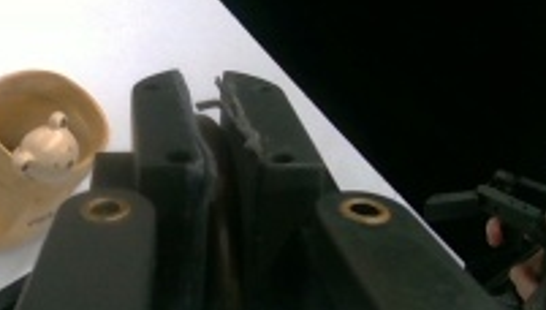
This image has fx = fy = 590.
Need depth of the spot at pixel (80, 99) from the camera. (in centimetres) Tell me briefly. Measured from the camera, the spot at pixel (80, 99) is 32.9 cm away.
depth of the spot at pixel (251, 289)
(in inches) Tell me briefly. The spot at pixel (251, 289) appears at a camera distance of 3.6 in.
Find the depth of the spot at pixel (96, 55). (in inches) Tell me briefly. The distance from the camera to the spot at pixel (96, 55) is 18.6 in.
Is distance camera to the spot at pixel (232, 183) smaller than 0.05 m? No.
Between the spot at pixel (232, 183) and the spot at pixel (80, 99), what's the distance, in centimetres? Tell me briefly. The distance from the spot at pixel (232, 183) to the spot at pixel (80, 99) is 25.5 cm.
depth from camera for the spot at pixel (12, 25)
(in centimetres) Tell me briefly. The distance from the camera to the spot at pixel (12, 25) is 42.8 cm.
